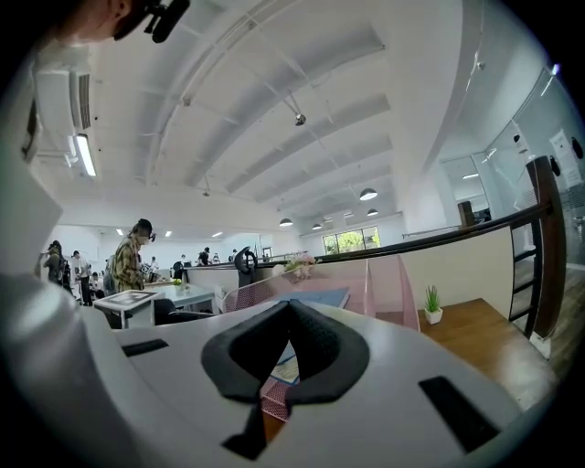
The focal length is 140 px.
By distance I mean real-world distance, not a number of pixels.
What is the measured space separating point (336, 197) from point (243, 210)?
12.757 ft

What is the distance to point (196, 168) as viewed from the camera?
10.390ft

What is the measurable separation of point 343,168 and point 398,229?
136.05 inches

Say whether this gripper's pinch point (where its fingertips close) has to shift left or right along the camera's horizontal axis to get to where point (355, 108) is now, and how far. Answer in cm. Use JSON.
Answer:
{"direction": "right", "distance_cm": 133.1}

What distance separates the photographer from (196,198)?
13.404 ft

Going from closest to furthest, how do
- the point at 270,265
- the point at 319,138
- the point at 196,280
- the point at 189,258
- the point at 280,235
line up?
the point at 270,265 → the point at 196,280 → the point at 319,138 → the point at 189,258 → the point at 280,235

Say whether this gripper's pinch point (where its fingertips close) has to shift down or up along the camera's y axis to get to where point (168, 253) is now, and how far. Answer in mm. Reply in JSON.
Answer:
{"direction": "down", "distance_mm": 782}

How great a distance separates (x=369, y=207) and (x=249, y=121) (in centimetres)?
537.6

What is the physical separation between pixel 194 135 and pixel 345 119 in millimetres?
3263

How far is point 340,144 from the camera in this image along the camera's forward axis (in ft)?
10.59

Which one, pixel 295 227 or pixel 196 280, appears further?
pixel 295 227

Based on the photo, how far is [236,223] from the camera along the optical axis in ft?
16.23

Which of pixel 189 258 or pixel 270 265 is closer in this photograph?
pixel 270 265

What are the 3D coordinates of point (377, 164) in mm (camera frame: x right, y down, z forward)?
(2889, -2187, 3905)

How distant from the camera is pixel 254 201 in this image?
5.48 m

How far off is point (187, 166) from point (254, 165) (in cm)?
187.4

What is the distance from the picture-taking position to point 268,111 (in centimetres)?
197.3

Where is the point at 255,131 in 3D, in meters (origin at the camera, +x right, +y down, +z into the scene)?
(-0.777, -2.153, 2.559)

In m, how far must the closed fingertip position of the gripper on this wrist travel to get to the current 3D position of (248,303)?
0.19

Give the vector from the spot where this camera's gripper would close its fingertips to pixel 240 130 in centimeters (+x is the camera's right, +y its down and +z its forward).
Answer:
(-101.1, -207.4, 222.1)

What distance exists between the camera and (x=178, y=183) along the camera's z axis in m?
3.45

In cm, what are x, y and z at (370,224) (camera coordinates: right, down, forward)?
(335.1, -25.4, 535.3)

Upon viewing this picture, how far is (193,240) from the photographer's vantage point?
4498mm

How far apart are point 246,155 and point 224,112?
138.6 centimetres

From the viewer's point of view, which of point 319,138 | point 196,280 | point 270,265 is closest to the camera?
point 270,265

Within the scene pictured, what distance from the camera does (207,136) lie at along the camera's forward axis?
2341 millimetres

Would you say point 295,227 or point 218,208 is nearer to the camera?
point 218,208
